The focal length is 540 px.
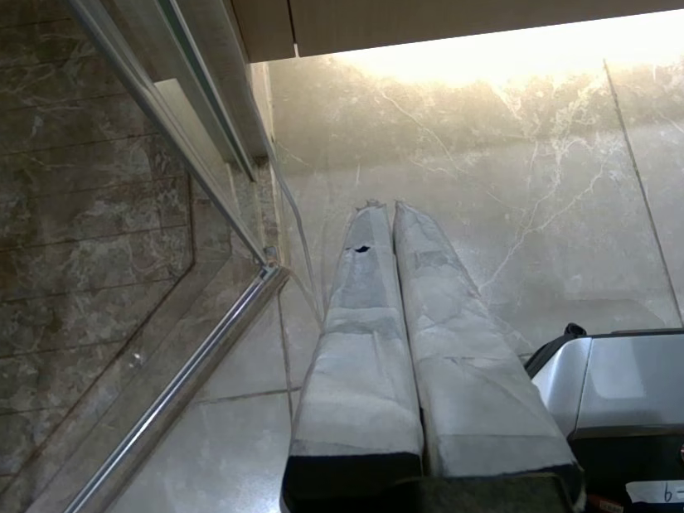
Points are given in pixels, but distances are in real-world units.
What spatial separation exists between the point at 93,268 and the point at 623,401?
2.336 feet

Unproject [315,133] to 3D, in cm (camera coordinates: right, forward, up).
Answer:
(-4.7, 87.9, 19.9)

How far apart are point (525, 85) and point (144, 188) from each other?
2.107ft

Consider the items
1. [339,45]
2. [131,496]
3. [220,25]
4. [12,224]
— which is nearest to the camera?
[220,25]

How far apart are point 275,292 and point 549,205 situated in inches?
17.60

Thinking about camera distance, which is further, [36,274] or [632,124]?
[632,124]

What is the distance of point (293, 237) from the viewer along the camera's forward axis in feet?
2.738

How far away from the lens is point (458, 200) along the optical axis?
848mm

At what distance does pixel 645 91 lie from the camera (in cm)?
89.3

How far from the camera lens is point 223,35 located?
53.5 cm

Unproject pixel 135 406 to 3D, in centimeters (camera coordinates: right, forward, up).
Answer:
(-28.6, 74.0, -20.7)

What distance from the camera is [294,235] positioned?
83.5cm

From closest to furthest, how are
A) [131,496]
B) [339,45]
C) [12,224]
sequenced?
[339,45], [131,496], [12,224]

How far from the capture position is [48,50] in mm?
895

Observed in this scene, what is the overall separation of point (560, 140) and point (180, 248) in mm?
627

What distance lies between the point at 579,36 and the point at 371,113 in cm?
38.3

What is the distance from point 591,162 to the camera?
0.863 metres

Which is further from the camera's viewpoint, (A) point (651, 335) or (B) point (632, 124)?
(B) point (632, 124)

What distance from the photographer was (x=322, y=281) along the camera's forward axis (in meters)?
0.819

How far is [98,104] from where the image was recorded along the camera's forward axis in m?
0.872

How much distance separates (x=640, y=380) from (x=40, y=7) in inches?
40.05

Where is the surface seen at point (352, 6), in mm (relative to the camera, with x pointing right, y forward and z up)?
(10, 601, 281)

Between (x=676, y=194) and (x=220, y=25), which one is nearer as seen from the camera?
(x=220, y=25)
